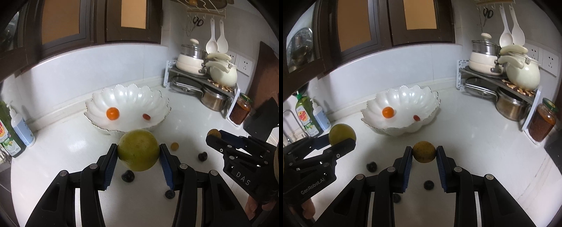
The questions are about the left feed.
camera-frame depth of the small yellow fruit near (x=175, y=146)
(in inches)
10.9 in
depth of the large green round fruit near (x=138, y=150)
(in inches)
3.8 in
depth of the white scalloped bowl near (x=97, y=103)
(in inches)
15.3 in
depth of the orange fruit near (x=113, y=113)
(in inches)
13.7 in
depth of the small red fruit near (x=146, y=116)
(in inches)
14.4 in
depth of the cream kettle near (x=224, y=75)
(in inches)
13.2 in
